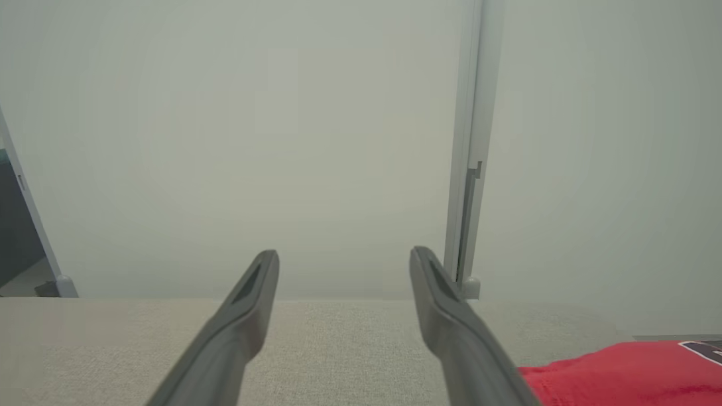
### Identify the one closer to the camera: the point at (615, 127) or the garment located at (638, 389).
It looks like the garment located at (638, 389) is nearer.

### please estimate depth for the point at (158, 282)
0.756 m from the camera.

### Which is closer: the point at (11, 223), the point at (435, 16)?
The point at (435, 16) is the nearer one.

